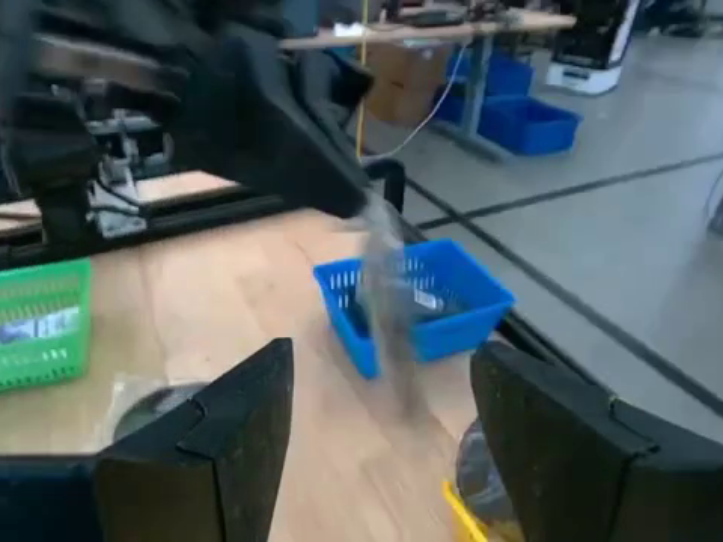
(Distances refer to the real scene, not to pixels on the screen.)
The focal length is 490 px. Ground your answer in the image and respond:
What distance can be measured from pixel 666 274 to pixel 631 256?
15.3 centimetres

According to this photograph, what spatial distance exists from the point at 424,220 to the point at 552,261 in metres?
0.604

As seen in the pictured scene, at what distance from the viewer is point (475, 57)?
296.3cm

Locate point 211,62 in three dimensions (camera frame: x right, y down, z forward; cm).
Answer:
(-5.3, -7.3, 16.9)

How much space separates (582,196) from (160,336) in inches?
102.79

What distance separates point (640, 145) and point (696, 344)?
6.586ft

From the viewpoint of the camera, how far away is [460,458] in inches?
10.99

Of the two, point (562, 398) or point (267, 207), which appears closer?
point (562, 398)

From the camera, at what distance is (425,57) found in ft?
10.732

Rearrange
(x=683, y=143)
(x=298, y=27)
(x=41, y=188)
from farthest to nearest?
(x=683, y=143) > (x=298, y=27) > (x=41, y=188)

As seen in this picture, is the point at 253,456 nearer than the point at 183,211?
Yes

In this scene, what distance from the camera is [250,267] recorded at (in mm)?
553

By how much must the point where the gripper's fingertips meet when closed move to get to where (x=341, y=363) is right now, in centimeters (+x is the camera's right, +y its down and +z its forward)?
(-2.3, 6.3, 32.7)

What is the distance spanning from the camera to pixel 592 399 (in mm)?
76

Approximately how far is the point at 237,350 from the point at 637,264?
2.110 metres

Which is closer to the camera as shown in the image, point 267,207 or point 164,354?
point 164,354

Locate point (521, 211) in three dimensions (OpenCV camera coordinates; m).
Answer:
(0.793, -0.295, 2.480)

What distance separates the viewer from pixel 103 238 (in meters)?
0.557

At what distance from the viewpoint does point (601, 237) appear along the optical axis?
2305mm

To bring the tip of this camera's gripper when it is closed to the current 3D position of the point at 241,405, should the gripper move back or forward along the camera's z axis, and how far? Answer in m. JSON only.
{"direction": "back", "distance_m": 0.038}

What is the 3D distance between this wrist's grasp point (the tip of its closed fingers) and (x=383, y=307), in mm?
61

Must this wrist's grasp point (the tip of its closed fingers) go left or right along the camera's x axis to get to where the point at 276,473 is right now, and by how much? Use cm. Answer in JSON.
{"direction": "left", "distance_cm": 2.0}

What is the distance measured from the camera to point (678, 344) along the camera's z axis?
1716 millimetres

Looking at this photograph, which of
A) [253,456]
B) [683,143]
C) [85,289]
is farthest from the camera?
[683,143]

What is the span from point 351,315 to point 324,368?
0.188 ft

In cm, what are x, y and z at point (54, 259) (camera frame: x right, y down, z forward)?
(-35.5, -1.3, 54.3)

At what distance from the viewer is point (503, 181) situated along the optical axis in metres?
2.782
